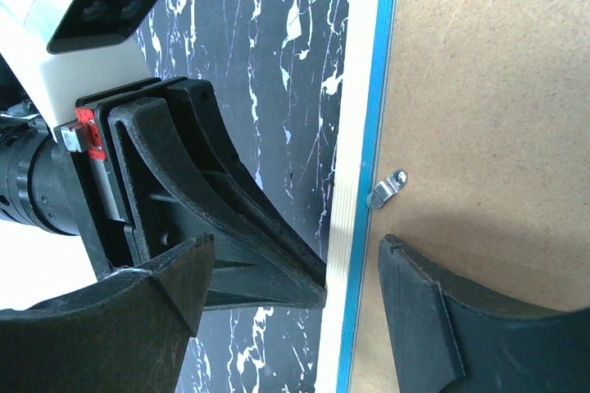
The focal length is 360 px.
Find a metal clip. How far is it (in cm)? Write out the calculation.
Position in the image: (389, 186)
Edge pixels: (368, 205), (405, 172)
Apparent size = sqrt((405 - 368)^2 + (205 - 172)^2) = 50 px
Physical size ≈ 2.1 cm
Distance = focal length * physical size / apparent size = 360 * 2.1 / 50 = 15.1 cm
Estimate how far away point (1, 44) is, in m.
0.12
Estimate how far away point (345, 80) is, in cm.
14.6
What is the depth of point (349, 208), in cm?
15.6
